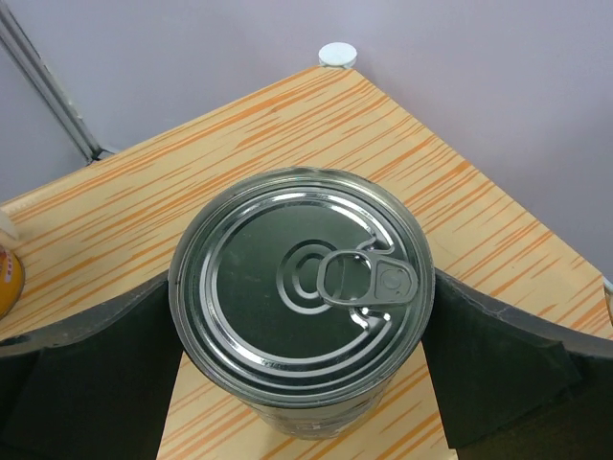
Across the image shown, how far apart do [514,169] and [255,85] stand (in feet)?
1.07

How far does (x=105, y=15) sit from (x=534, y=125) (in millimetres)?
545

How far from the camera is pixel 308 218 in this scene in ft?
0.39

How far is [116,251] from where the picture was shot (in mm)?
257

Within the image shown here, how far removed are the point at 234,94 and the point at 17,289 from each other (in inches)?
14.02

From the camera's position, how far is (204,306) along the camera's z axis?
0.350 ft

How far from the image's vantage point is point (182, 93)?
54.8 centimetres

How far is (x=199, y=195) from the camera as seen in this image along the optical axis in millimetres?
276

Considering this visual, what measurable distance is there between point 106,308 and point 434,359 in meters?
0.10

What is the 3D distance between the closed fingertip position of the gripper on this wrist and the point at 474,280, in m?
0.12

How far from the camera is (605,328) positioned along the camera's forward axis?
19.7cm

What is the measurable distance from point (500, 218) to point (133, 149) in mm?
279

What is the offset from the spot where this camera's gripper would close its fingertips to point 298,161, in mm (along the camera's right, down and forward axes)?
(-4, -70, 136)

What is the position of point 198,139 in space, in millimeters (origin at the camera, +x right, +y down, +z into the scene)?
(-88, -75, 306)

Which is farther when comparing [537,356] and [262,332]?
[262,332]

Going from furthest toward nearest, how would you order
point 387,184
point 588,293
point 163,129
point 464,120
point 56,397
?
point 163,129, point 464,120, point 387,184, point 588,293, point 56,397

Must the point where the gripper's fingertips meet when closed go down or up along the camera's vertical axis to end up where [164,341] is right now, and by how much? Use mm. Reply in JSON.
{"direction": "down", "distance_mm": 18}

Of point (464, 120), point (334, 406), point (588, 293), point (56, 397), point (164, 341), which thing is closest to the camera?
point (56, 397)

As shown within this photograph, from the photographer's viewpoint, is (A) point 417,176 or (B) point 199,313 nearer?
(B) point 199,313

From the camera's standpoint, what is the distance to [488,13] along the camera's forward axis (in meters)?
0.31

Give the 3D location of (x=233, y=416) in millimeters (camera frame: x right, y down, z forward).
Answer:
(-38, 96, 193)

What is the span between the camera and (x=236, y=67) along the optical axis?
1.531 feet

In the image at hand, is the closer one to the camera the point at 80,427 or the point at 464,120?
the point at 80,427

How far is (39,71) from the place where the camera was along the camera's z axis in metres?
0.66

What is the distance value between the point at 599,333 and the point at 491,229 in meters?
0.08

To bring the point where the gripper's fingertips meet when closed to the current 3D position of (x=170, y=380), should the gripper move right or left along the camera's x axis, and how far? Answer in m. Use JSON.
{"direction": "left", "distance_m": 0.043}

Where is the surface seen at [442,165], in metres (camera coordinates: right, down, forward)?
(0.098, -0.047, 0.267)
